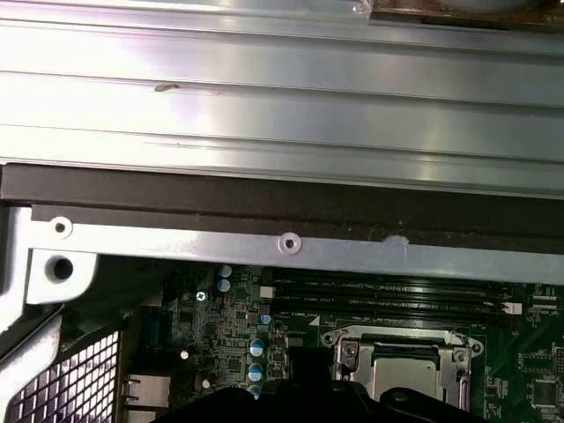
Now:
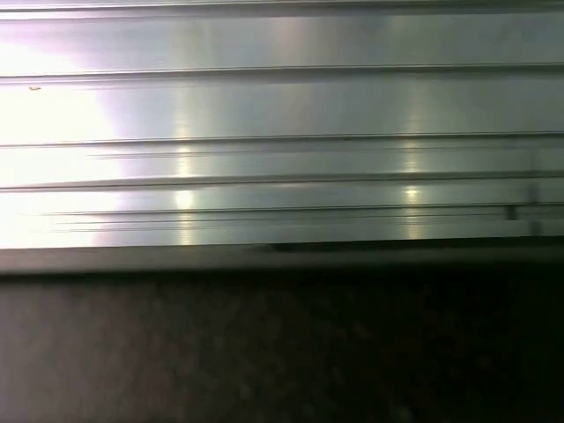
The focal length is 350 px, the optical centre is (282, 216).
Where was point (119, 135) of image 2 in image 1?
[286, 136]
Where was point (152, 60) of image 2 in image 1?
[317, 80]
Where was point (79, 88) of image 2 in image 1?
[257, 97]
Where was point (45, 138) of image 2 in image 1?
[226, 133]
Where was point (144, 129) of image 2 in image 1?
[306, 133]
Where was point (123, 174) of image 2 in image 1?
[286, 167]
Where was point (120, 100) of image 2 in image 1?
[289, 109]
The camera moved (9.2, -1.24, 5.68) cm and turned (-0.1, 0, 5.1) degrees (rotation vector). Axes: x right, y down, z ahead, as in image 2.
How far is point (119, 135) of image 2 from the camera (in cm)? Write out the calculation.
Match in image 1: (286, 136)
Lens distortion: small
With the camera's turn undone = (286, 136) rotated by (0.1, 0, -5.1) degrees = (279, 135)
Disparity in x = 279 - 119 = 160 px
Pixels from centre = 279 - 282 = -3 px
Depth = (focal length * move right - pixels from centre * move ahead) / disparity = (350 * 9.2 - (-3) * 5.68) / 160 = (3220 - (-17.04)) / 160 = 3237.04 / 160 = 20.2 cm
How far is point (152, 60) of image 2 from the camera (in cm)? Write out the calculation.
Match in image 1: (317, 80)
Lens distortion: small
With the camera's turn undone = (317, 80) rotated by (0.1, 0, -5.1) degrees = (305, 77)
Disparity in x = 305 - 152 = 153 px
Pixels from centre = 305 - 282 = 23 px
Depth = (focal length * move right - pixels from centre * move ahead) / disparity = (350 * 9.2 - 23 * 5.68) / 153 = (3220 - 130.64) / 153 = 3089.36 / 153 = 20.2 cm
